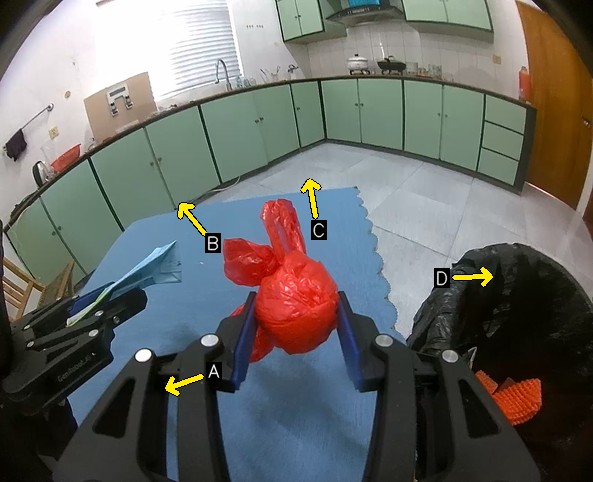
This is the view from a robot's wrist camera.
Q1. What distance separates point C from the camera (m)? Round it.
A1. 1.6 m

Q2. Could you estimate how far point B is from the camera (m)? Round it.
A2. 1.5 m

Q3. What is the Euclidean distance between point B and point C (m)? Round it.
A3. 1.0 m

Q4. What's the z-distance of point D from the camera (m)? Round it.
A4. 0.2 m

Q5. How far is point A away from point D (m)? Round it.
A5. 0.3 m

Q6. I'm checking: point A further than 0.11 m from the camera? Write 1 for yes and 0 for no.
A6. 0

